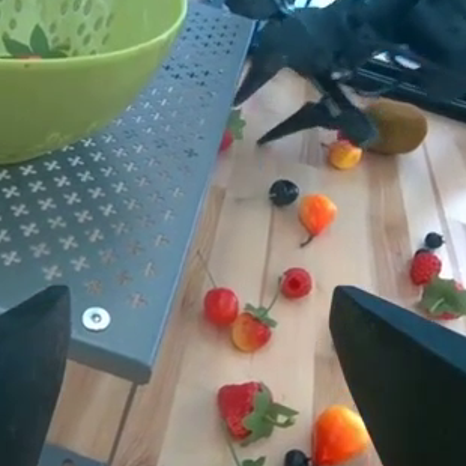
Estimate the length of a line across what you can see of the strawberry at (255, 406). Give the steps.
True size: about 3.0 cm
Opposite edges: (245, 384), (268, 434)
Size in the image = sqrt((268 - 245)^2 + (434 - 384)^2) = 55 px
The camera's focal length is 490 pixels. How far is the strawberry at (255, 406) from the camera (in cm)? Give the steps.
Distance from the camera = focal length * true size / size in the image = 490 * 3.0 / 55 = 26.7 cm
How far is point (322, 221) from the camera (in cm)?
42.4
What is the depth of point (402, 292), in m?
0.397
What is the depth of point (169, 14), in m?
0.189
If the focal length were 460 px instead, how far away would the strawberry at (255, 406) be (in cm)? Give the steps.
Distance from the camera = focal length * true size / size in the image = 460 * 3.0 / 55 = 25.1 cm
